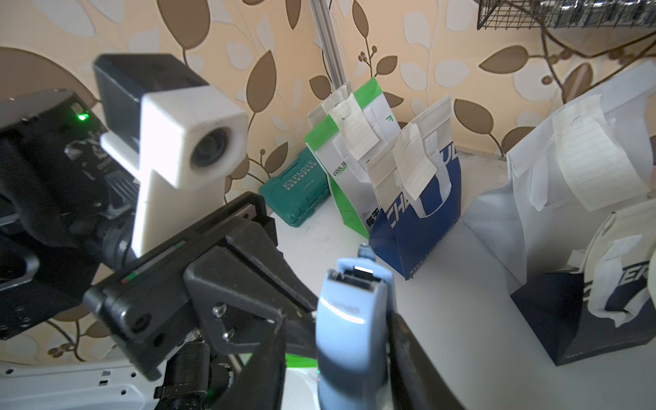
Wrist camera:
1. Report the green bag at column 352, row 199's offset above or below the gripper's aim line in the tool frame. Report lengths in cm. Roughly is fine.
The TCP, moving up or down in the end effector's frame to center on the green bag at column 352, row 199, needs to go 12 cm down.
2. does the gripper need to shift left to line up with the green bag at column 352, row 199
Nope
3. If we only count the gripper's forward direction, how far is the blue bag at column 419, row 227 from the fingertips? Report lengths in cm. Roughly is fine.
Roughly 30 cm.
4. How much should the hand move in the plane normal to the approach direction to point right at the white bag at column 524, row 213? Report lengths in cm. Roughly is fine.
To line the gripper up with the white bag at column 524, row 213 in its own frame, it should move 27 cm to the right and 7 cm down.
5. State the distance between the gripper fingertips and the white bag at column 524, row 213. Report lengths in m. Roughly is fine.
Around 0.36 m, I'd say.
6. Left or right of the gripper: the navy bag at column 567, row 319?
Right, I think.
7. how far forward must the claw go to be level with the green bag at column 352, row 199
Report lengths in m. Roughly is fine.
0.36 m ahead.
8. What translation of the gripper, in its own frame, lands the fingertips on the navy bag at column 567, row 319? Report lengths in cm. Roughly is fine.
In the gripper's frame, the offset from the fingertips to the navy bag at column 567, row 319 is 30 cm to the right, 17 cm down and 14 cm forward.
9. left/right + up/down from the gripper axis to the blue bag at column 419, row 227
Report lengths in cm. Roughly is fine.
To center the blue bag at column 419, row 227 on the tool axis, the gripper moves 15 cm to the right and 14 cm down.
